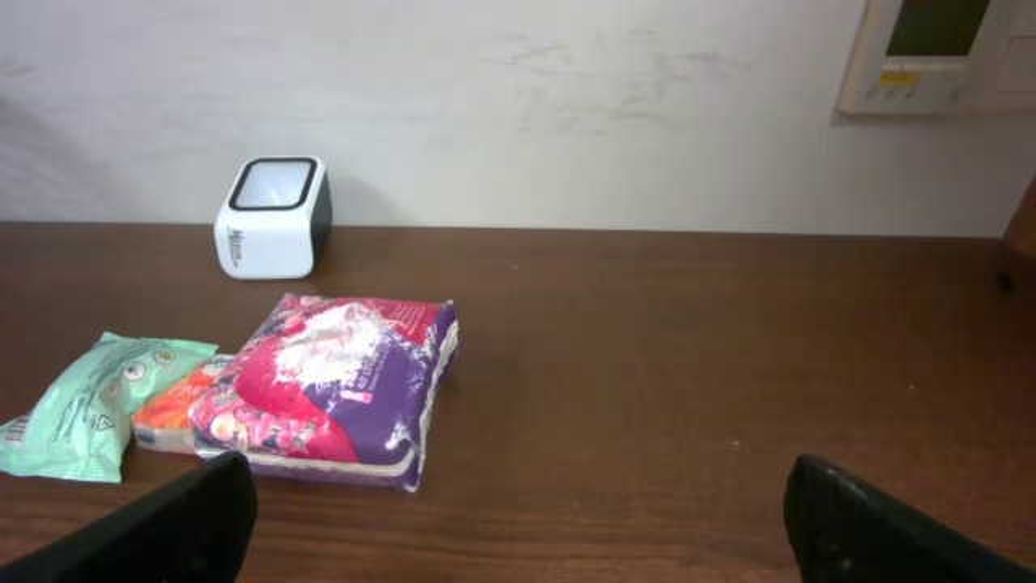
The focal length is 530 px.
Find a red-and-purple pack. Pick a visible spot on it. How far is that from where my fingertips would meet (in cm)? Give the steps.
Where the fingertips would meet: at (512, 482), depth: about 9.5 cm
Red-and-purple pack: at (318, 399), depth: about 27.6 cm
Forward = object depth - fingertip depth = 27.6 - 9.5 = 18.1 cm
Right of the fingertips: about -10.3 cm
Down from the fingertips: about 2.3 cm
Straight-line distance = sqrt(forward^2 + right^2 + down^2) = sqrt(18.1^2 + (-10.3)^2 + 2.3^2) = 21.0 cm
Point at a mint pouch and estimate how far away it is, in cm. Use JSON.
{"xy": [62, 442], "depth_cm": 27.9}
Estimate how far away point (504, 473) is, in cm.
30.8
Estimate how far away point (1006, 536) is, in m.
0.28
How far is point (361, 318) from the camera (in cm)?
33.4
